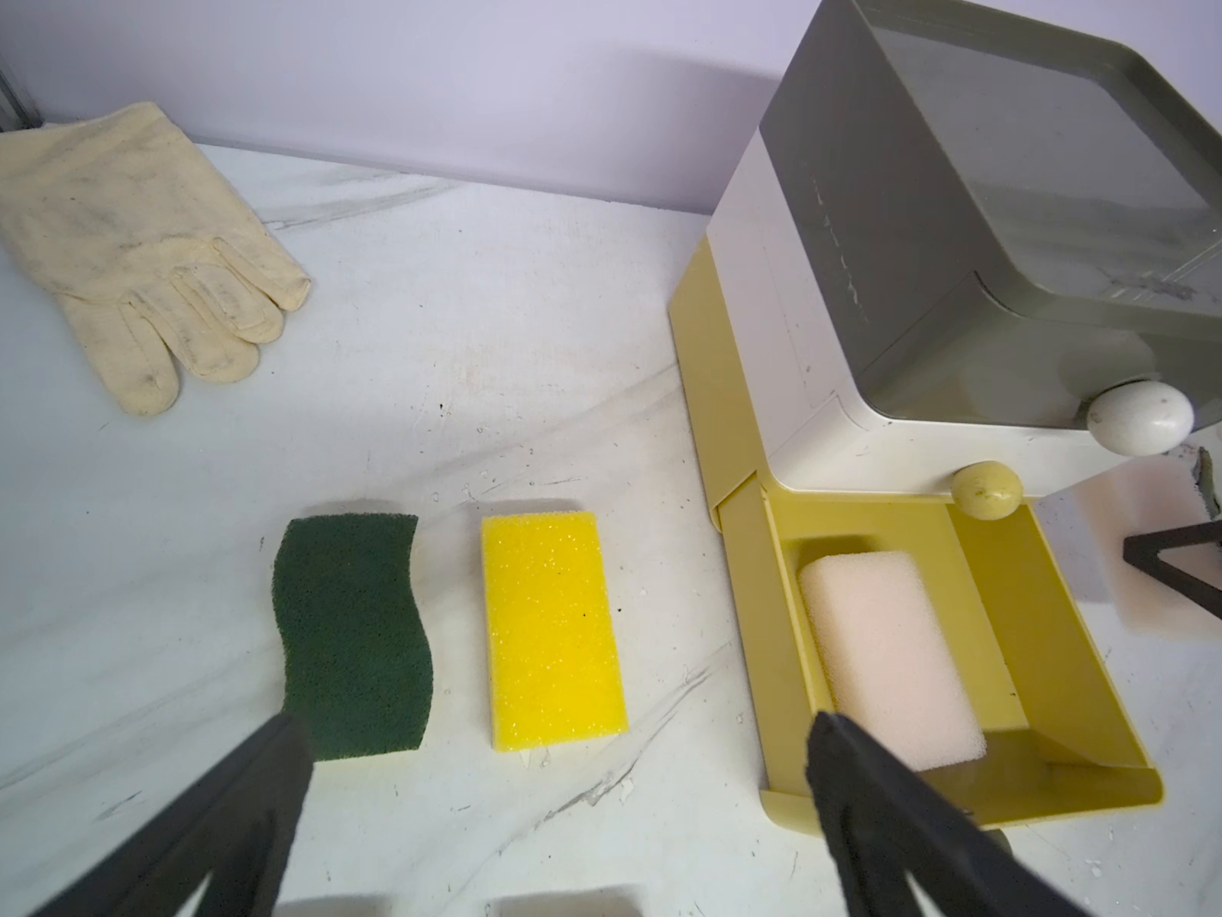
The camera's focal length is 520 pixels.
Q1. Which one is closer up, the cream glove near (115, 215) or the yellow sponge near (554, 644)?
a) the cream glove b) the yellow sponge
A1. b

